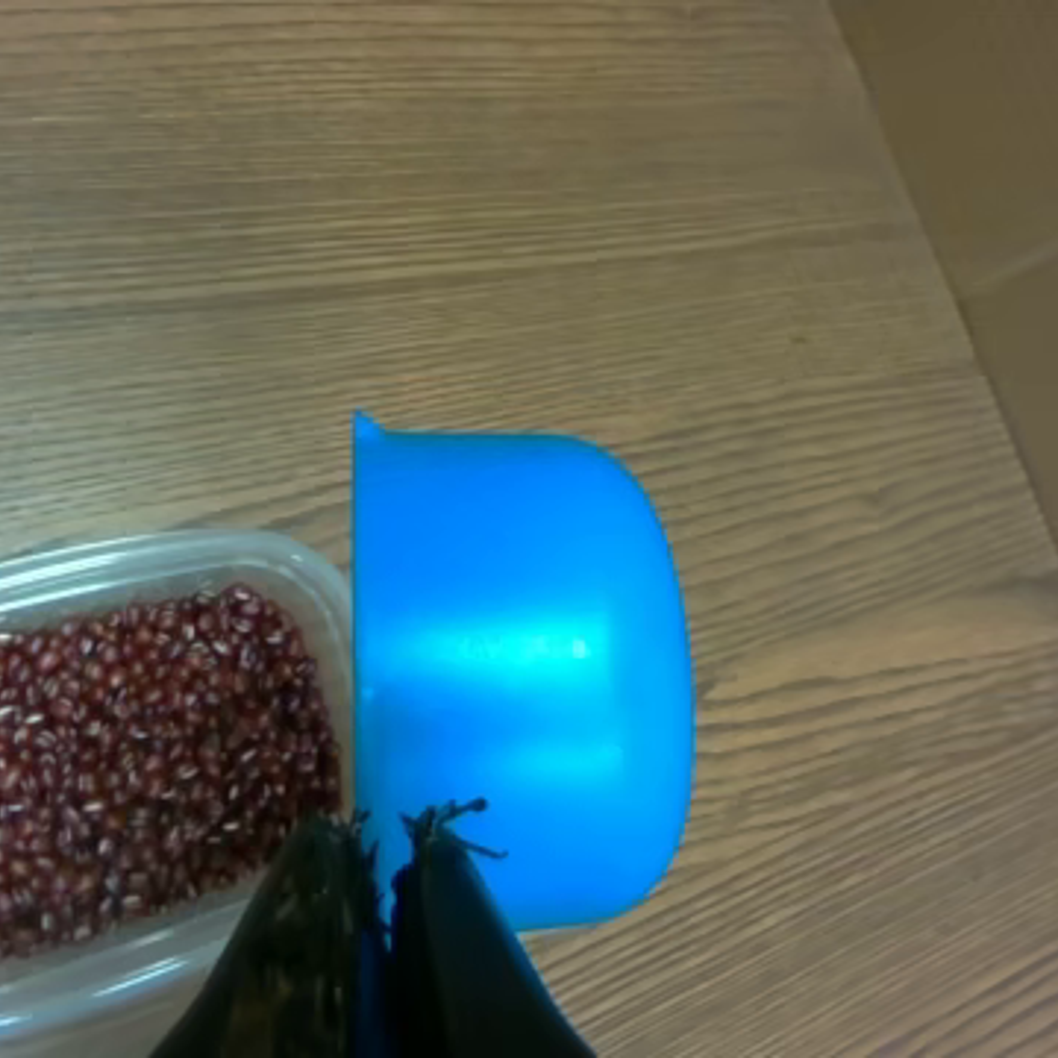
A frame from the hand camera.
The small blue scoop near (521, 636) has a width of 4.2 cm.
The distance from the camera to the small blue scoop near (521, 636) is 11.9 cm.
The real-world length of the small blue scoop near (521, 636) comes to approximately 6.9 cm.
